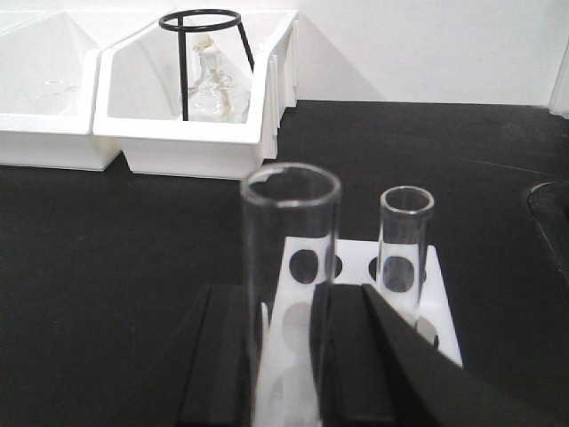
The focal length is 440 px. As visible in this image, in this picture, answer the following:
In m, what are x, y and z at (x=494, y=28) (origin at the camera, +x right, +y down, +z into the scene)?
(0.244, -0.197, 0.513)

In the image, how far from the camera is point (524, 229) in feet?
1.164

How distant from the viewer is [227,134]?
37.8 centimetres

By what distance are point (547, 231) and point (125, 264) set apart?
0.328 metres

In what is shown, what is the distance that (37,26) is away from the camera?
0.526m

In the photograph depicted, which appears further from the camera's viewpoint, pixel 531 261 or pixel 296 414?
pixel 531 261

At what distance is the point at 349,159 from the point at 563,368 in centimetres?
25.9

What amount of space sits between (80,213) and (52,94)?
0.232 meters

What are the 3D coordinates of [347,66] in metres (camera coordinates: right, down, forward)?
(0.081, -0.169, 0.564)

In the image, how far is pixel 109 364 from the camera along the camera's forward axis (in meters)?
0.263

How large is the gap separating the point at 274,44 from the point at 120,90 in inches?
5.96

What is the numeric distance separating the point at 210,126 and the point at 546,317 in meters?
0.287

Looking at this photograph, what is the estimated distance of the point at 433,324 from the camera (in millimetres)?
160

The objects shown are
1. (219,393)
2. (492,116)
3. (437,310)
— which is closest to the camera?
(219,393)

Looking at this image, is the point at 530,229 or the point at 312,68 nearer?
the point at 530,229

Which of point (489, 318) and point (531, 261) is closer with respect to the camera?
point (489, 318)

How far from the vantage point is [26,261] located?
34.1 centimetres

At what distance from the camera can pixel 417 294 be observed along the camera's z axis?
147 mm

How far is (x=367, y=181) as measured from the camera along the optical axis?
1.368 ft

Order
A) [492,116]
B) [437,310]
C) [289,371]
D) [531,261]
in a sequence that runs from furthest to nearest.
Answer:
1. [492,116]
2. [531,261]
3. [437,310]
4. [289,371]

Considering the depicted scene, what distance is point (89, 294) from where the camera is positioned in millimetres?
310

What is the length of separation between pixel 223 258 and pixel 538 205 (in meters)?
0.269

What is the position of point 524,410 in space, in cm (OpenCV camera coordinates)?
(3.4, 3.0, 6.3)
